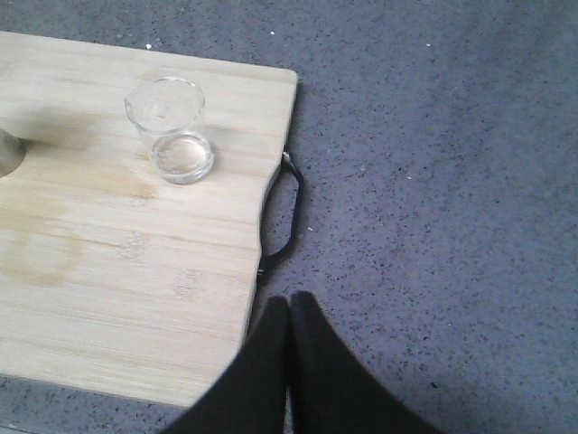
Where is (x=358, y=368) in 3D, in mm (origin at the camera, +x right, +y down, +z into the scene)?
(12, 29, 80)

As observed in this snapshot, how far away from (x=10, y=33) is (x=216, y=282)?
0.312m

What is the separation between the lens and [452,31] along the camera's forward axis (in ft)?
1.472

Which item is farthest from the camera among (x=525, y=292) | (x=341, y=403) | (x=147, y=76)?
(x=147, y=76)

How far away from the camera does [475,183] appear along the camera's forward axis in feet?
1.157

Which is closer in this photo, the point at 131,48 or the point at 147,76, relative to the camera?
the point at 147,76

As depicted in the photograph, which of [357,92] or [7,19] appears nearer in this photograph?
[357,92]

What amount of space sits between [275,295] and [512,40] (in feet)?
1.155

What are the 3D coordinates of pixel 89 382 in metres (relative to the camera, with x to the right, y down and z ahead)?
(-0.114, 0.098, 0.252)

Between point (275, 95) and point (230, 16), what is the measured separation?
13.6 centimetres

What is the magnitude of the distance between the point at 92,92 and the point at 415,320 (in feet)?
1.010

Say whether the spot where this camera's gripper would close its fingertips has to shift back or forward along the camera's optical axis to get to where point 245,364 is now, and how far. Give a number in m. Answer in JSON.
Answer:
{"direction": "back", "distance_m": 0.037}

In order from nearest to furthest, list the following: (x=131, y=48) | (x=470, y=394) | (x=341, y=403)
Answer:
(x=341, y=403), (x=470, y=394), (x=131, y=48)

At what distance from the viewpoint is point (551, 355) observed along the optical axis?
0.285 metres

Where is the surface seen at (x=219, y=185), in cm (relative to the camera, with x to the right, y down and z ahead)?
(-5.4, -1.6, 32.4)

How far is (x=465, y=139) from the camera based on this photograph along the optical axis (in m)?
0.376

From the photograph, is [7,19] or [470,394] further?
[7,19]

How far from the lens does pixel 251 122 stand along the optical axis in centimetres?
35.7

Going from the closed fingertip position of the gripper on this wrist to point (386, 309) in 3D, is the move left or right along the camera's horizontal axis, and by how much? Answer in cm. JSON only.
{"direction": "right", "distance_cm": 6.2}

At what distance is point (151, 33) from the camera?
0.435m

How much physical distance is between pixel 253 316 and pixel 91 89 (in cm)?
23.3

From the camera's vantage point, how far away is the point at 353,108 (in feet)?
1.284

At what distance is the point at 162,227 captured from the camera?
0.304m

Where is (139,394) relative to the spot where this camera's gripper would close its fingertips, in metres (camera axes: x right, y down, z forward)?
(-0.086, 0.073, 0.132)

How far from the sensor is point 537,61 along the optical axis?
0.428m

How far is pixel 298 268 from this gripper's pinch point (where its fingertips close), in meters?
0.194

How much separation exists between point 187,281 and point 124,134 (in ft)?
0.448
